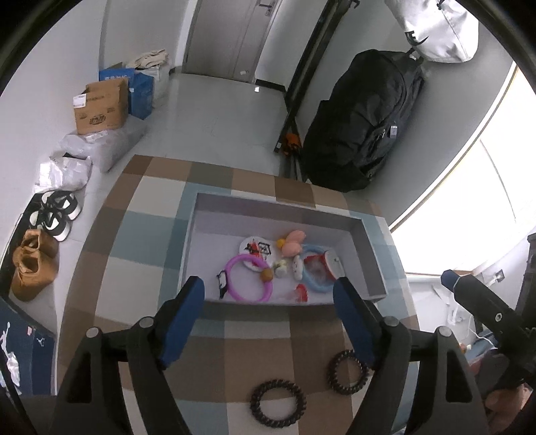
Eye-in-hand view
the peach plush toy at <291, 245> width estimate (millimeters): 30
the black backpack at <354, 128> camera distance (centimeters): 40.6
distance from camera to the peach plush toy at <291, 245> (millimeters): 222
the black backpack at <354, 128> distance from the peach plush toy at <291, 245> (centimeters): 35.4
